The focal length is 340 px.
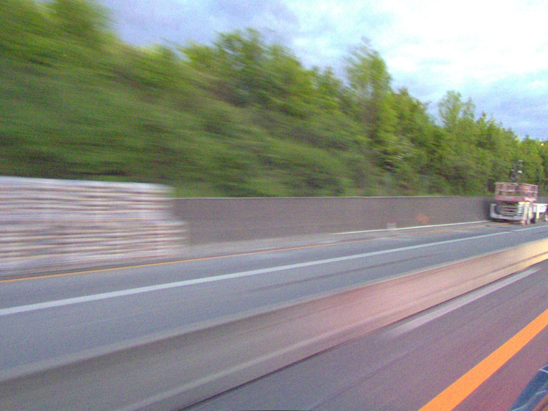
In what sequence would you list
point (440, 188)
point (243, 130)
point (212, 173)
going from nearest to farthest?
point (212, 173) → point (243, 130) → point (440, 188)

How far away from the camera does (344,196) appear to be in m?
15.4

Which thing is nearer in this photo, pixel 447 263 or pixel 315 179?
pixel 447 263

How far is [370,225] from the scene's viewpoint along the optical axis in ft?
53.0

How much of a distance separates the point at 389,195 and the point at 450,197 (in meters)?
6.71

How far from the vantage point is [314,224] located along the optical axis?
1377 centimetres

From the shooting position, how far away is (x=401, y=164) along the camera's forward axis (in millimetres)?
23225

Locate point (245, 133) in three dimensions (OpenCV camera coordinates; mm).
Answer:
(-1325, -3227, 15692)

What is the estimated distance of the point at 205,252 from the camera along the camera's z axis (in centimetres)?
930

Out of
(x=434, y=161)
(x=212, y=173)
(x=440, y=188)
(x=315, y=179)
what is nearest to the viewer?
(x=212, y=173)

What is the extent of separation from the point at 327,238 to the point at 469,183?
68.8 feet

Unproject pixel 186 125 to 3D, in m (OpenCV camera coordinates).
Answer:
(-3.49, -3.06, 13.51)

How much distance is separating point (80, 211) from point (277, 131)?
444 inches

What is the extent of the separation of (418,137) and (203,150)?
21640 mm

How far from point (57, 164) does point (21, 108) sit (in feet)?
6.03

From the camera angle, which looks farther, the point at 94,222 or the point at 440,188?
the point at 440,188

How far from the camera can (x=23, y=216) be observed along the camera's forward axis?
22.2 feet

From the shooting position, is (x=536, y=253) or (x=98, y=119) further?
(x=98, y=119)

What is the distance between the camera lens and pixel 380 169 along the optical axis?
24023 mm

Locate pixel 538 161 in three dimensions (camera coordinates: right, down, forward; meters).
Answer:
(34.75, -5.61, 44.29)

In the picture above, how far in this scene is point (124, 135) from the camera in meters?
10.6

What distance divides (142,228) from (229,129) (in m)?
8.19

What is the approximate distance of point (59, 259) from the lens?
7.08m
